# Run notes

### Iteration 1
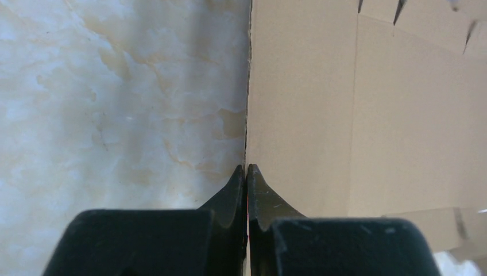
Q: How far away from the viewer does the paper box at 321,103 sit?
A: Roughly 283 millimeters

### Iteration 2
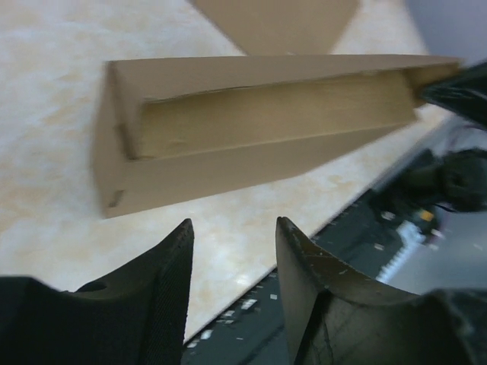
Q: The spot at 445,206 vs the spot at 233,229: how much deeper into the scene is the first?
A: Roughly 140 millimeters
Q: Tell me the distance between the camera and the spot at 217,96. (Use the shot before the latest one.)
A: Roughly 232 millimeters

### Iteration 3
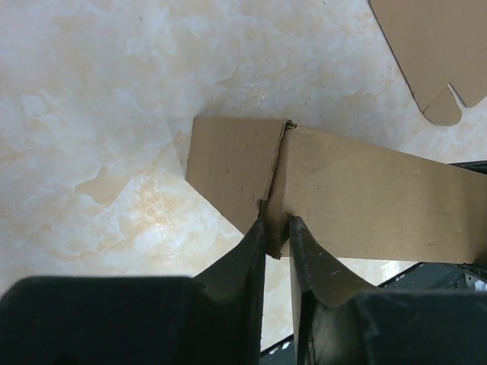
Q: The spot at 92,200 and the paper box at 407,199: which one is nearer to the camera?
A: The paper box at 407,199
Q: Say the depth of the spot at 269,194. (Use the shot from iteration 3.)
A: Roughly 154 millimeters
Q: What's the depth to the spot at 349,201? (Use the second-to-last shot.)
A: Roughly 501 millimeters
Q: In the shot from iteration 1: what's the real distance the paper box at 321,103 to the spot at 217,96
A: Roughly 123 millimeters
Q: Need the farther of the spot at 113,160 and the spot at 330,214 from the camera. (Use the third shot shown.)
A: The spot at 113,160
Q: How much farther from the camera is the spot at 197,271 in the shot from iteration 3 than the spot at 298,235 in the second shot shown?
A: 220 millimeters
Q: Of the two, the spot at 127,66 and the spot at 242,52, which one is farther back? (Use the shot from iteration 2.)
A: The spot at 242,52
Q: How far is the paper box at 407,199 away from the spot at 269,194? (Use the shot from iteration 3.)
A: Roughly 82 millimeters
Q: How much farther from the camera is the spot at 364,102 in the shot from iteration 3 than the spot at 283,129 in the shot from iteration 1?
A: 106 millimeters
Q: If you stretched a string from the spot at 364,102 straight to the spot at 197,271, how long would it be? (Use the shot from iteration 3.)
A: Roughly 264 millimeters
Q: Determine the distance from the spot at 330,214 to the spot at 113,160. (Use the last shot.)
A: Roughly 208 millimeters
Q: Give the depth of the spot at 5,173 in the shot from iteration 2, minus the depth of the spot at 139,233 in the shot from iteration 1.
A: 263 millimeters
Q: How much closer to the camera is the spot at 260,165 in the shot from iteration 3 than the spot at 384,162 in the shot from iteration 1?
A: 174 millimeters
